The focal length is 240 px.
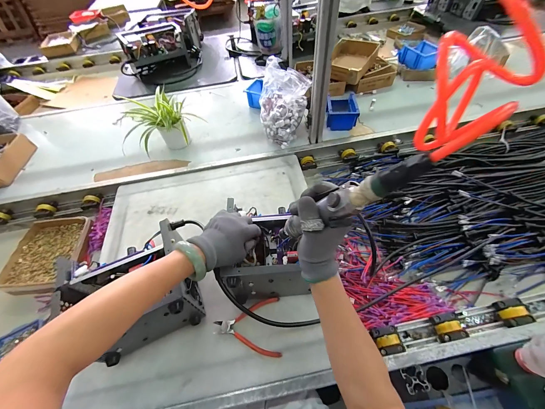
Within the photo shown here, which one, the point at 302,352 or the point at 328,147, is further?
the point at 328,147

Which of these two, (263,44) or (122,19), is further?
(122,19)

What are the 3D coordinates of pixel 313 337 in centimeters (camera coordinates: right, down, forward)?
(8.2, 26.6, 47.3)

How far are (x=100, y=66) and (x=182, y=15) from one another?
2.003 feet

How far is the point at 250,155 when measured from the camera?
0.810 meters

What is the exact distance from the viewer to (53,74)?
1432mm

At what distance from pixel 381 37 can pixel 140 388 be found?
1.957 m

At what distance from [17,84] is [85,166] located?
3.560ft

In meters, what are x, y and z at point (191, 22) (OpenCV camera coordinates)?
(-0.429, -0.962, 1.246)

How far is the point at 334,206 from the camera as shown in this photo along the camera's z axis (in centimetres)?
29.5

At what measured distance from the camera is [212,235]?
1.301 ft

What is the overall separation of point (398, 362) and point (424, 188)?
19.93 inches

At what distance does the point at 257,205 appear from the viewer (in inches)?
27.49

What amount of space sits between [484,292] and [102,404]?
89.1 cm

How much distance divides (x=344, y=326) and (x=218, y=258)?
0.214 metres

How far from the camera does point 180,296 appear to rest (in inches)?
16.14

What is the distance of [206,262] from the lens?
14.69 inches

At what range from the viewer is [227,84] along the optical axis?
114.4cm

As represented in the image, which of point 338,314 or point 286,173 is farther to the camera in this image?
point 286,173

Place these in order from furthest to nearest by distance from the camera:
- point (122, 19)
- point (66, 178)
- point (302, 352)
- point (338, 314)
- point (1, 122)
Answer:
1. point (122, 19)
2. point (1, 122)
3. point (66, 178)
4. point (302, 352)
5. point (338, 314)

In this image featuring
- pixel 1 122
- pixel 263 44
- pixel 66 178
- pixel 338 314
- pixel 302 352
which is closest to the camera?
pixel 338 314

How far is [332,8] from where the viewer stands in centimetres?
51.5

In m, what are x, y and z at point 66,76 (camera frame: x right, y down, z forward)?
(-1.247, -0.774, 1.422)
